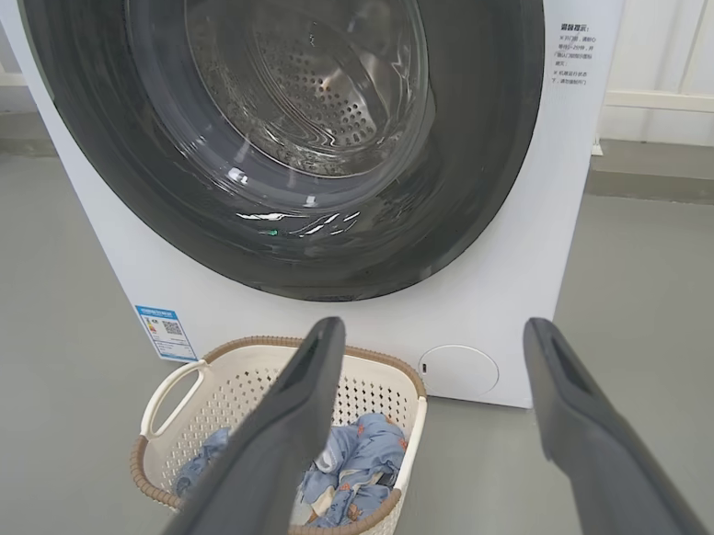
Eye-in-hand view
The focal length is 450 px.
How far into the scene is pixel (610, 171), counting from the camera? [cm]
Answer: 110.1 cm
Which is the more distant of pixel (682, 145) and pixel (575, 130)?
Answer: pixel (682, 145)
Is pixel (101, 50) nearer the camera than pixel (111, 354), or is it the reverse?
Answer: pixel (101, 50)
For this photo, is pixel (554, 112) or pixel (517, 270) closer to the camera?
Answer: pixel (554, 112)
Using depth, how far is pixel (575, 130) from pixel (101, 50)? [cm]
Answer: 44.3 cm
